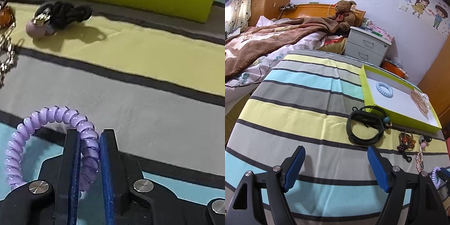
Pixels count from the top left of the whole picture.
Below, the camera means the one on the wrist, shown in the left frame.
Q: What distance is the pink bead located at (x=63, y=17) from the camera at (inches)? Digits only.
A: 6.6
Q: Can you tell how far pixel (x=85, y=181) is from the camera (inches)? Digits only.
A: 4.8
Q: What is the depth value of pixel (x=94, y=216) (inches)? Digits only.
A: 4.7
